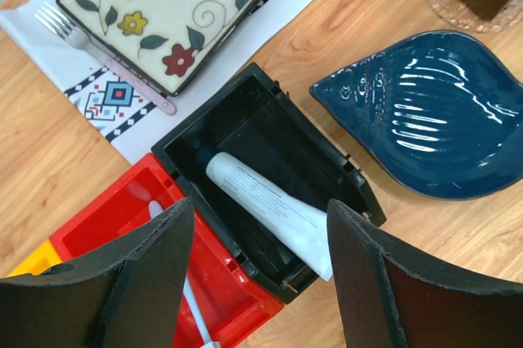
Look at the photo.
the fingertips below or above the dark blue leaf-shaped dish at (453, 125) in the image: below
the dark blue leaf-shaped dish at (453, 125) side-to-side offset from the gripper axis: 18 centimetres right
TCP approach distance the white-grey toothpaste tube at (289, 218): 7 centimetres
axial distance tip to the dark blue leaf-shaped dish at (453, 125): 15 centimetres
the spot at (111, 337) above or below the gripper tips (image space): below
